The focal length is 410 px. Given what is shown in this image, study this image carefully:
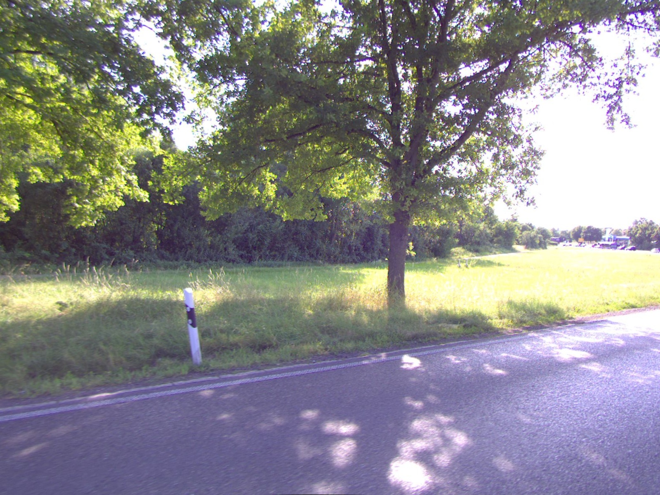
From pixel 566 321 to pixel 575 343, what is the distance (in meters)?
2.45

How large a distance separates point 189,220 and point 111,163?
61.7 feet

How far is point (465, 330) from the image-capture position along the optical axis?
26.6ft

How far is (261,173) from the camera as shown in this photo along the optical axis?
49.4 ft

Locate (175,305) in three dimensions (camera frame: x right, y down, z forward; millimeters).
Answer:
(-3454, 1249, 8996)

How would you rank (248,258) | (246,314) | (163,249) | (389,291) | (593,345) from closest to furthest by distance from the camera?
(593,345) < (246,314) < (389,291) < (163,249) < (248,258)

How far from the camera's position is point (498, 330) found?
8.04m

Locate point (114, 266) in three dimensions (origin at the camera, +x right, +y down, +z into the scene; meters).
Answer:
(-12.44, 1.07, 23.10)

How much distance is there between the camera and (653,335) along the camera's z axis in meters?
7.61

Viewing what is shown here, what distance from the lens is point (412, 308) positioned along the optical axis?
9834 mm

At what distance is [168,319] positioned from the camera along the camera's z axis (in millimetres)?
7773

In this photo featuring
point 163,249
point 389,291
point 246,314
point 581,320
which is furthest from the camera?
point 163,249

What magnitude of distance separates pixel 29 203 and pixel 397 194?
20913mm

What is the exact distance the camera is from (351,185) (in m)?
16.8

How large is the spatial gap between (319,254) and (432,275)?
12530 millimetres

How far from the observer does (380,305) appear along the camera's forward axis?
10.4 metres

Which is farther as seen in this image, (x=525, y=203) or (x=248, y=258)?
(x=248, y=258)

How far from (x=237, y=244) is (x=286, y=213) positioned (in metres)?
15.9

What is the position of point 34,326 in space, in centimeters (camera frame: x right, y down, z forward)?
(-491, 126, 662)

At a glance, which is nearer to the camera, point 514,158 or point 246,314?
point 246,314

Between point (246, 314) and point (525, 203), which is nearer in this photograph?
point (246, 314)

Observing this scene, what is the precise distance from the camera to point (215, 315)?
24.6ft

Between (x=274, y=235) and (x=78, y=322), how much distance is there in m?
27.7
